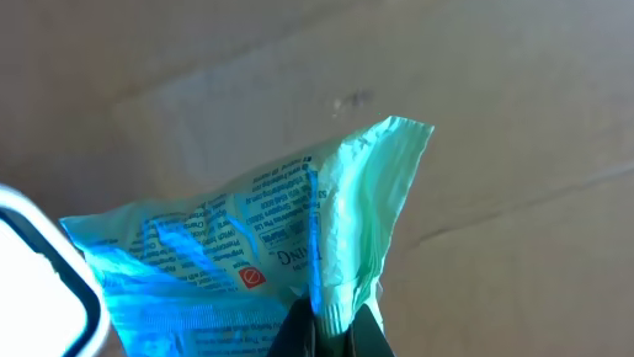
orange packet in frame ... NO
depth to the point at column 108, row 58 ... 209 mm
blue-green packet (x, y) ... column 219, row 266
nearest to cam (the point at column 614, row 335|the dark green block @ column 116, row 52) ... dark green block not visible
